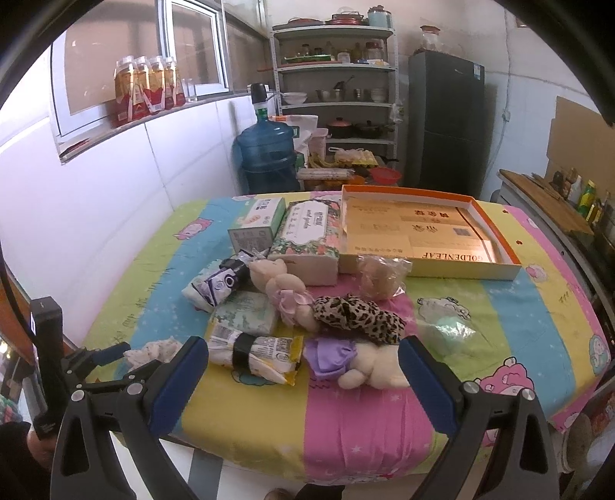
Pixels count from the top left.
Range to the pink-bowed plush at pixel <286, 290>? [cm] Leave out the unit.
23.0
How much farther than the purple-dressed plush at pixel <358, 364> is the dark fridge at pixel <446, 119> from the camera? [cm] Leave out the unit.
116.1
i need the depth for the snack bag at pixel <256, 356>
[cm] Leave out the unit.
21.2
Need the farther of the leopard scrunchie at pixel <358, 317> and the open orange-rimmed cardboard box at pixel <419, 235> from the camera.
open orange-rimmed cardboard box
